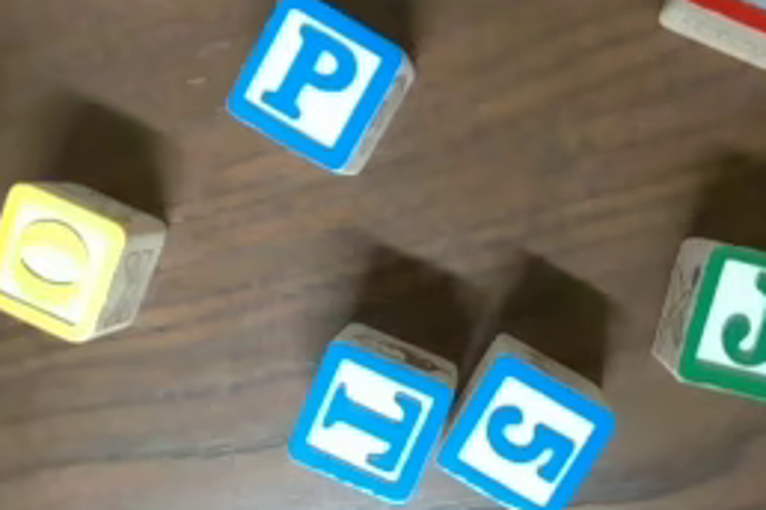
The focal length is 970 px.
### Give me the width of the blue cube @ (x=325, y=84), please.
[A] 1.8 centimetres
[B] 3.3 centimetres
[C] 1.0 centimetres
[D] 6.0 centimetres
[B]

